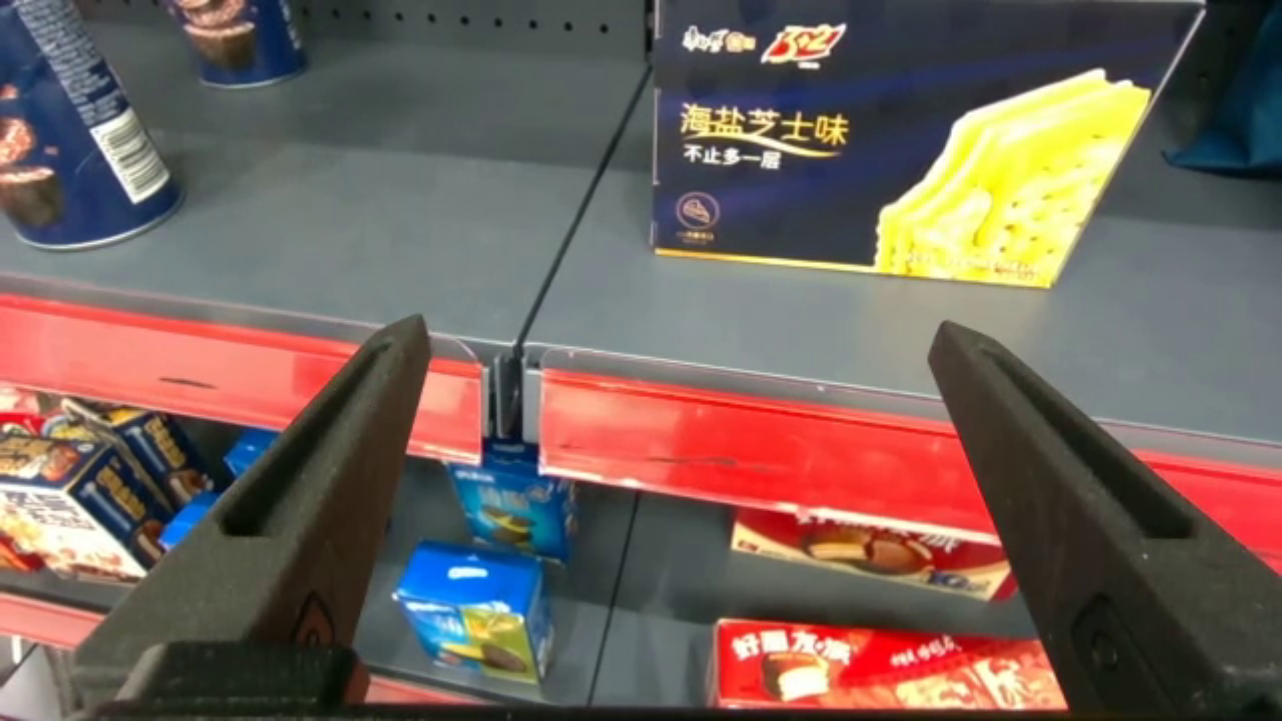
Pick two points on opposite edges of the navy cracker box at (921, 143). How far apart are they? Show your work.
Real size ≈ 16.3 cm
Opposite edges: (656, 143), (1128, 143)
Apparent size = 1128 - 656 = 472 px
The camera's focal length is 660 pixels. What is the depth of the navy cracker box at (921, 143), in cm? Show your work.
Depth = focal length · real size / apparent size = 660 · 16.3 / 472 = 22.8 cm
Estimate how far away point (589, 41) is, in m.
0.47
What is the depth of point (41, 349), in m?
0.28
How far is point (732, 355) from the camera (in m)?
0.24
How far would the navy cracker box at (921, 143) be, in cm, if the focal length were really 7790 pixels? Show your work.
Depth = focal length · real size / apparent size = 7790 · 16.3 / 472 = 269.0 cm
